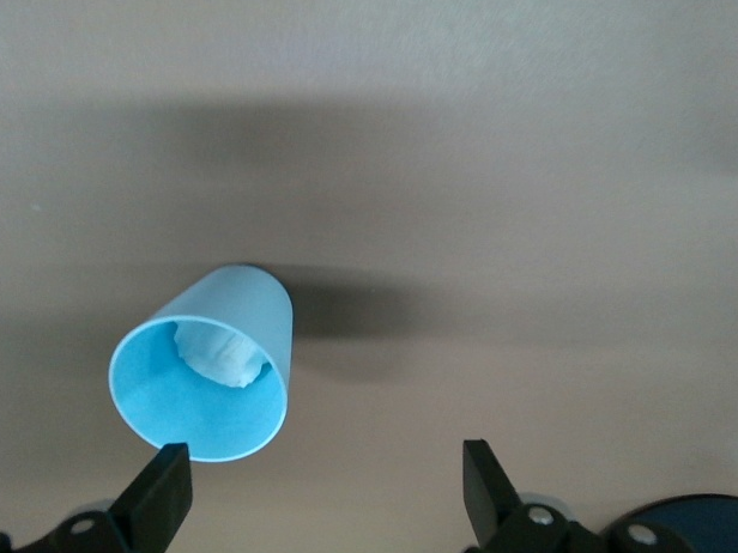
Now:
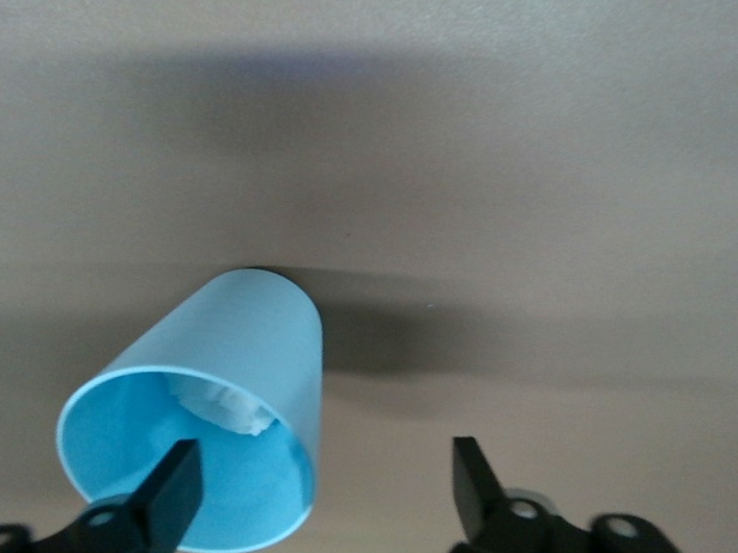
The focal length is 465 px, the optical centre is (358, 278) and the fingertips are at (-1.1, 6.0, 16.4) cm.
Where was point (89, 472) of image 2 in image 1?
[131, 406]
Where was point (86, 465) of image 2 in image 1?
[129, 402]
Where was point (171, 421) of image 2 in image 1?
[182, 374]
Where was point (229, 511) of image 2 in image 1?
[226, 435]
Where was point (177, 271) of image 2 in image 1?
[182, 268]
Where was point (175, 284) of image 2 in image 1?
[180, 278]
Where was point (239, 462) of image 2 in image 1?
[232, 406]
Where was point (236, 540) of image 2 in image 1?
[232, 450]
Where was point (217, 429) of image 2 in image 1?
[215, 384]
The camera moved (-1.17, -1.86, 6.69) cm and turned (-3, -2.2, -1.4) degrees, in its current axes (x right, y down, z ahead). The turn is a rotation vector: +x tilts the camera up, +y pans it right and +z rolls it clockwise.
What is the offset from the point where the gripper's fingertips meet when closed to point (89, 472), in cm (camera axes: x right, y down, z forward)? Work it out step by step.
Same point in image 1: (131, 406)
Lens distortion: small
Without the rotation = (131, 406) rotated by (3, 2.2, 1.4) degrees = (153, 373)
Parallax in y = 373 - 472 = -99 px
Pixels from centre = 373 - 278 = 95 px
Depth = (focal length * move down - pixels from centre * move ahead) / parallax = (465 * (-1.86) - 95 * 6.69) / (-99) = (-864.9 - 635.55) / (-99) = -1500.45 / (-99) = 15.2 cm
Right of the camera = (x - centre x) * depth / focal length = (89 - 358) * 15.2 / 465 = -8.8 cm
Down from the camera = (y - centre y) * depth / focal length = (472 - 278) * 15.2 / 465 = 6.3 cm
Offset = (right, down, depth) - fingertips = (-8.8, 6.3, 15.2) - (-1.1, 6.0, 16.4) = (-7.7, 0.3, -1.2) cm
Between the fingers? no
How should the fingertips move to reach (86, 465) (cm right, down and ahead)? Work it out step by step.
Same point in image 1: (129, 402)
Lens distortion: small
Without the rotation = (129, 402) rotated by (3, 2.2, 1.4) degrees = (151, 369)
Parallax in y = 369 - 465 = -96 px
Pixels from centre = 369 - 278 = 91 px
Depth = (focal length * move down - pixels from centre * move ahead) / parallax = (465 * (-1.86) - 91 * 6.69) / (-96) = (-864.9 - 608.79) / (-96) = -1473.69 / (-96) = 15.4 cm
Right of the camera ~ -9.2 cm
Down from the camera ~ 6.2 cm
Offset = (right, down, depth) - fingertips = (-9.2, 6.2, 15.4) - (-1.1, 6.0, 16.4) = (-8.1, 0.2, -1.0) cm
Between the fingers? no
